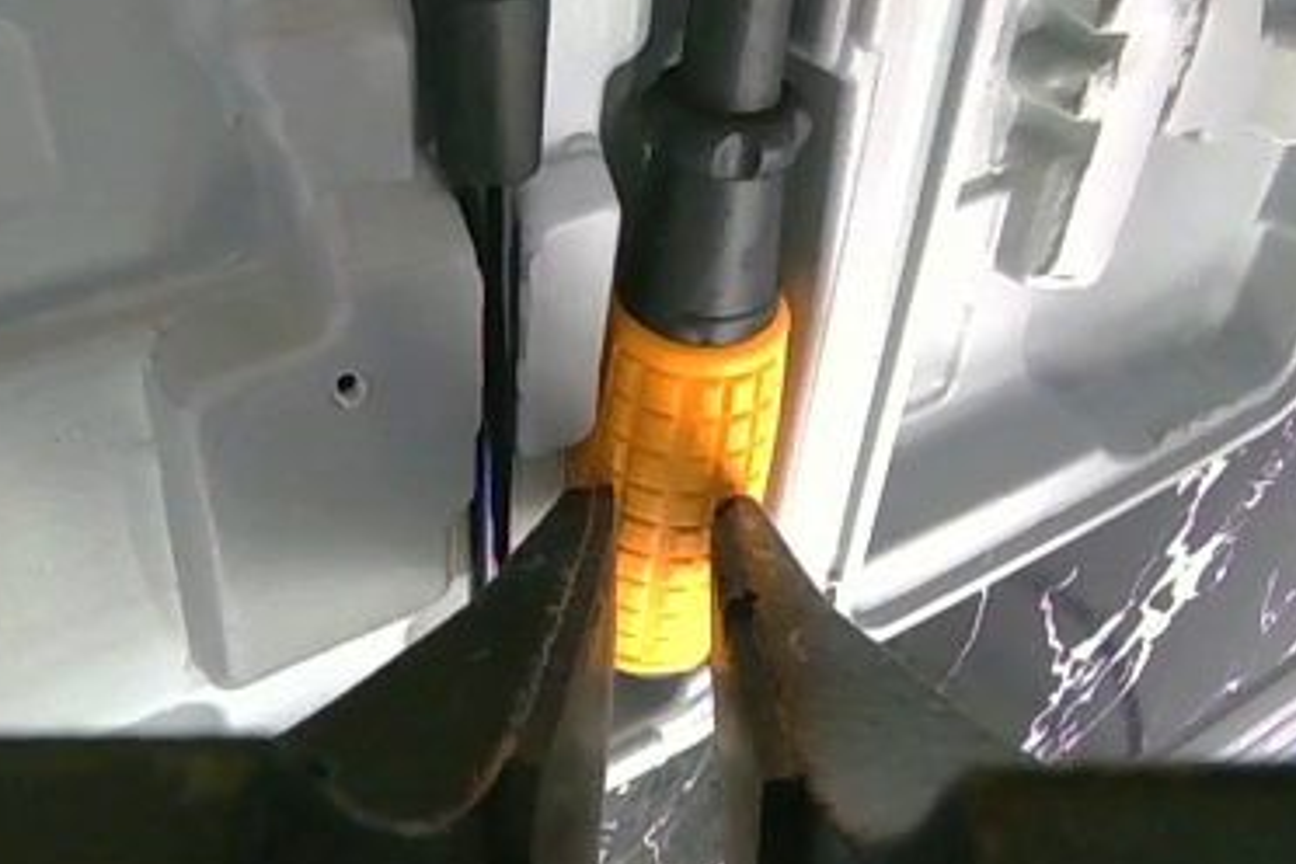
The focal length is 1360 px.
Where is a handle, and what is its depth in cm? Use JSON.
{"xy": [681, 444], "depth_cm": 14.0}
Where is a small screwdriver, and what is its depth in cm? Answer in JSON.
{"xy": [705, 322], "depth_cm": 13.3}
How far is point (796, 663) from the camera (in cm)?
9.3
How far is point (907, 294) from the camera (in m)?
0.15
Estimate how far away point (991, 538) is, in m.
0.21
